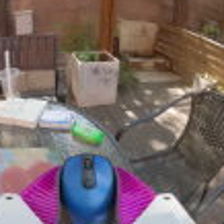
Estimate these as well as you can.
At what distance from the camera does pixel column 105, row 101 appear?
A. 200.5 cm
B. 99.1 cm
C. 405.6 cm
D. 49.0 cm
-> A.
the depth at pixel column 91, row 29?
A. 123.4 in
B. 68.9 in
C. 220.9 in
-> A.
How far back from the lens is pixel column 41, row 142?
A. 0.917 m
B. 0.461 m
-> B.
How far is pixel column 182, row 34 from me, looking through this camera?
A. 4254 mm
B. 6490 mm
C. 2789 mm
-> C.
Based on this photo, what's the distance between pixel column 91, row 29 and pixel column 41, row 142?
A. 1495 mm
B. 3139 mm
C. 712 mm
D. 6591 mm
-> B.
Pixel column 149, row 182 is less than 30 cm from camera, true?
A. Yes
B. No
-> B.
